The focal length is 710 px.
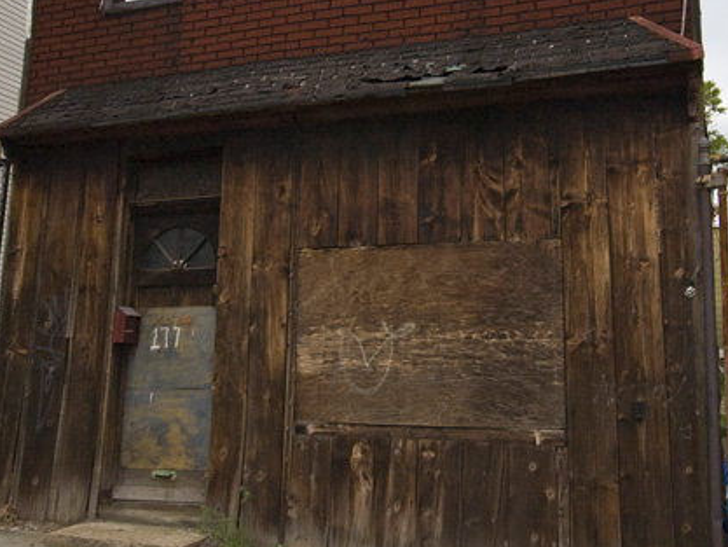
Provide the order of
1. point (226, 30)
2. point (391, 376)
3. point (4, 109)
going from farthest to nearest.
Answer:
point (4, 109)
point (226, 30)
point (391, 376)

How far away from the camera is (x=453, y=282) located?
4.55 m

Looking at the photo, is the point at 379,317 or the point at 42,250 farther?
the point at 42,250

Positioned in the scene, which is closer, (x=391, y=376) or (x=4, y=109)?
(x=391, y=376)

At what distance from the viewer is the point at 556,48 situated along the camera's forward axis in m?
4.32

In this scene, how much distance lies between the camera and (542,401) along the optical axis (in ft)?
13.9

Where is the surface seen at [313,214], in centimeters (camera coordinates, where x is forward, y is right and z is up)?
(503, -34, 42)

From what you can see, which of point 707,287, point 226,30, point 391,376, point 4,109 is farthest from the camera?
point 4,109

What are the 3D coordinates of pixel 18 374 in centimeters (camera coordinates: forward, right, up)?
(591, -267, -78)

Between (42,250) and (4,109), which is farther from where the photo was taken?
(4,109)

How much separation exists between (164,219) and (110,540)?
2.38 metres

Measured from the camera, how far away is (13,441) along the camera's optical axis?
5866 mm

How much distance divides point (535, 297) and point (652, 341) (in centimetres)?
74

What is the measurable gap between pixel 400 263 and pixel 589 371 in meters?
1.40

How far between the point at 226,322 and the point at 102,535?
5.38ft

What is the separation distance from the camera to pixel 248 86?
5.20 meters

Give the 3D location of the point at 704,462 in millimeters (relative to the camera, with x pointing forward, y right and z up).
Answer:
(3806, 1907, -1053)

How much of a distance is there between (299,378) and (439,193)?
5.16 feet

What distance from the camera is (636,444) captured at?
3.98 meters

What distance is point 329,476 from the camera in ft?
15.6

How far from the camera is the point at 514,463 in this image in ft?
14.0

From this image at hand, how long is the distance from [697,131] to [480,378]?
2004 millimetres

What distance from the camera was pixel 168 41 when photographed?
5.96 m
